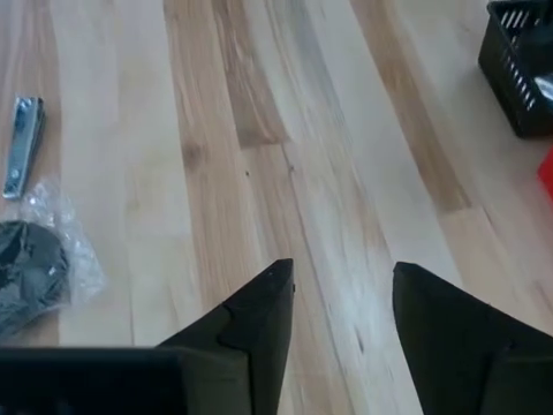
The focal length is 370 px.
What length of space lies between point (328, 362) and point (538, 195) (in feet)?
0.68

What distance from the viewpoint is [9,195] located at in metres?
0.28

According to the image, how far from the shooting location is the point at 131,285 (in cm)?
25.3

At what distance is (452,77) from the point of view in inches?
12.68

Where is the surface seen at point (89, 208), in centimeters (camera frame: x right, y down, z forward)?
(-13.1, 0.0, 27.5)

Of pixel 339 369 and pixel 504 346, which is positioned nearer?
pixel 504 346

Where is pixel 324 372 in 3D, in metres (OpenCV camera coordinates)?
(0.030, 0.102, 0.228)

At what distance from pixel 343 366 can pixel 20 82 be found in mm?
332

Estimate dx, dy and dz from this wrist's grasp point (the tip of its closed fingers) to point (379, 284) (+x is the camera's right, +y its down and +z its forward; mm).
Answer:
(50, 33, 142)

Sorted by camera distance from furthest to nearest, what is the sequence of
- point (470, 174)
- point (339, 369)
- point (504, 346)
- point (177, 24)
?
point (177, 24)
point (470, 174)
point (339, 369)
point (504, 346)

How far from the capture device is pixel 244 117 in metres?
0.31

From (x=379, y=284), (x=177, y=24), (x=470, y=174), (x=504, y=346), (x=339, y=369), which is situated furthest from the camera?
(x=177, y=24)

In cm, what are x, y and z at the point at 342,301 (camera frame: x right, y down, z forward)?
(4.4, 6.2, 24.6)

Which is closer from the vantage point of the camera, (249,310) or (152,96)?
(249,310)

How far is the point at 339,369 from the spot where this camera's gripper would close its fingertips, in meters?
0.15

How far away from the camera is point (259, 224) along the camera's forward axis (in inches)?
10.57

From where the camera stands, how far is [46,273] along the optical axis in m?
0.25

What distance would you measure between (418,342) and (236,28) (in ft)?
1.10

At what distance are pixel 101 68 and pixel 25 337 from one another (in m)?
0.21

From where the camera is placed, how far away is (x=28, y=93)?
1.040 ft

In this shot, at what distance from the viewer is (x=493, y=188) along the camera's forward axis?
0.910 ft

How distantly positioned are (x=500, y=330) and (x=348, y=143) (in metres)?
0.24

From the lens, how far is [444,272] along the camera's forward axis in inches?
9.91

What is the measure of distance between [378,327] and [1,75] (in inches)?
13.97

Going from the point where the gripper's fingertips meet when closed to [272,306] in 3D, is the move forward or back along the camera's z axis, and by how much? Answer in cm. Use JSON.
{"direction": "back", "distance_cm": 3.3}

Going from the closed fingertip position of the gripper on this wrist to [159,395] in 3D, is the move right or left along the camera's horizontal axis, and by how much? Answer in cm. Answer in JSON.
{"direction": "left", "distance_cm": 3.1}
